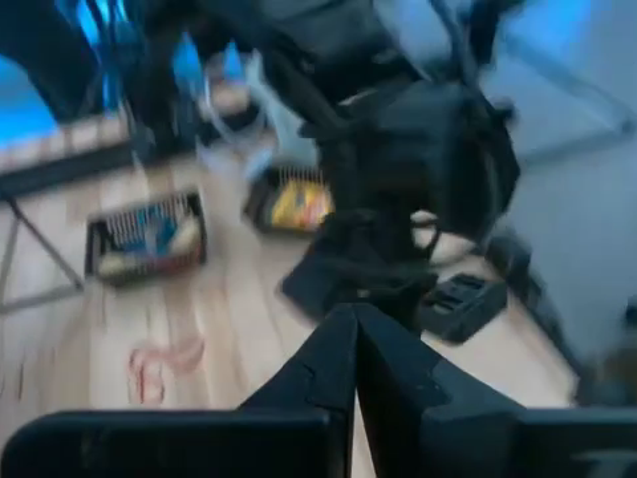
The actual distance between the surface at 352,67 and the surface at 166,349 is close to 0.394 meters.
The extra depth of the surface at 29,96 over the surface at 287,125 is 2.029 meters.
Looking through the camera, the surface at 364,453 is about 0.411 meters away.
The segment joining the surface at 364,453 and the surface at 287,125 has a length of 0.444 meters.
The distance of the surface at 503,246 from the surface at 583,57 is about 2.531 meters.
